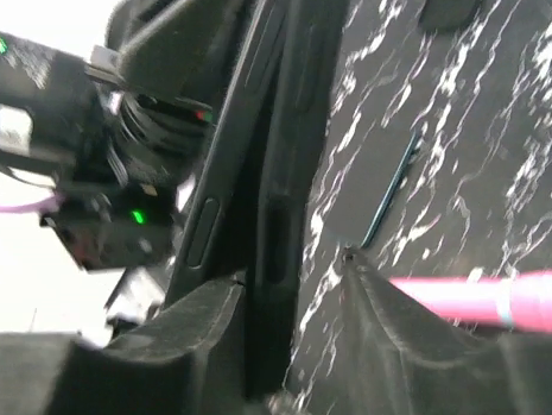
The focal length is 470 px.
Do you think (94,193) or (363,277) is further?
(94,193)

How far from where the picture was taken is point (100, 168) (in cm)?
25.8

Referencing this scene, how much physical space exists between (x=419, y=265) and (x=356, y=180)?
14.3 cm

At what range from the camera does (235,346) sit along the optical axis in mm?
81

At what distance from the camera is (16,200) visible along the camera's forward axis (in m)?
0.29

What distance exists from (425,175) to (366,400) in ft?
1.40

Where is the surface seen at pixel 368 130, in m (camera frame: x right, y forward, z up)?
(0.116, 0.572, 0.096)

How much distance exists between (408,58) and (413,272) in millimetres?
284

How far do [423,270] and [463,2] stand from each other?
0.34 meters

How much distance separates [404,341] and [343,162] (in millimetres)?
514

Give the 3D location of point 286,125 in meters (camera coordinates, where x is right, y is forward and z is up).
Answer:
(0.003, 0.104, 0.018)

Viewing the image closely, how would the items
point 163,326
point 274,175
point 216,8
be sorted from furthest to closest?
1. point 216,8
2. point 274,175
3. point 163,326

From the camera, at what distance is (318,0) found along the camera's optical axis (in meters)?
0.10

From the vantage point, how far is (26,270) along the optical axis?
2.500 ft

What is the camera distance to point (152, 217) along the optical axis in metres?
0.28

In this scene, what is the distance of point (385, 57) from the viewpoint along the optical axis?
60.6 centimetres

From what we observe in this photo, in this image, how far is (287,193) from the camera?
4.18 inches

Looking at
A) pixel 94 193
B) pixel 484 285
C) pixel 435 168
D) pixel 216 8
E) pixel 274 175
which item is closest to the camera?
pixel 274 175

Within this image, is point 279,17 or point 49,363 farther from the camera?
point 279,17

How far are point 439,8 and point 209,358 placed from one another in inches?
24.06

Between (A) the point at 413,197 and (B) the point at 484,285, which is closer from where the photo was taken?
(B) the point at 484,285

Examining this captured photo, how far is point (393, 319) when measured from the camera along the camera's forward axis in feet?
0.28

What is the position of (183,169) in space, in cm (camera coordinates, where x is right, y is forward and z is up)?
(-4.7, 24.2, 2.0)
